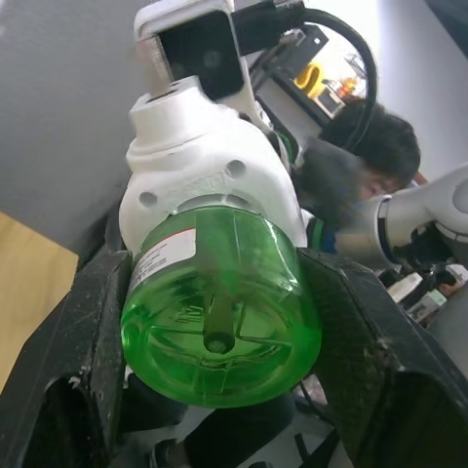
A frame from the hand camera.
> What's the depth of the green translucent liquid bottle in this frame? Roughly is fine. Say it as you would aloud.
Three inches.
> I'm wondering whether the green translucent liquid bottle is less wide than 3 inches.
Yes.
